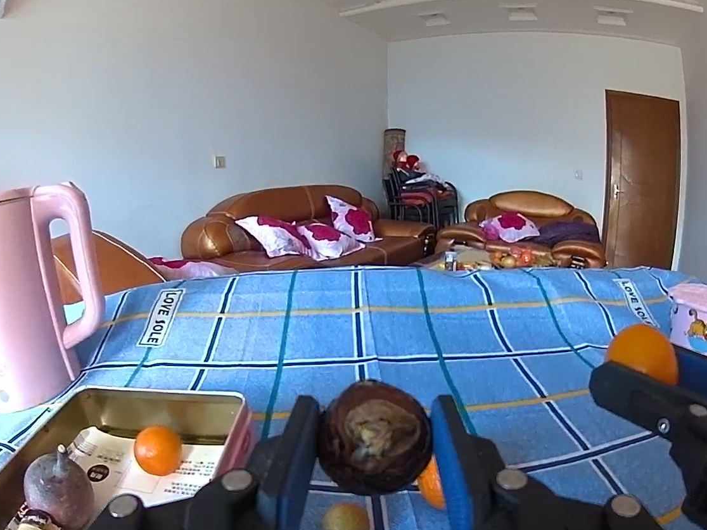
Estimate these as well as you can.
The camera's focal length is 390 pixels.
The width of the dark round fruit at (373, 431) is 3 cm.
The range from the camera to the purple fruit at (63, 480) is 15 cm.
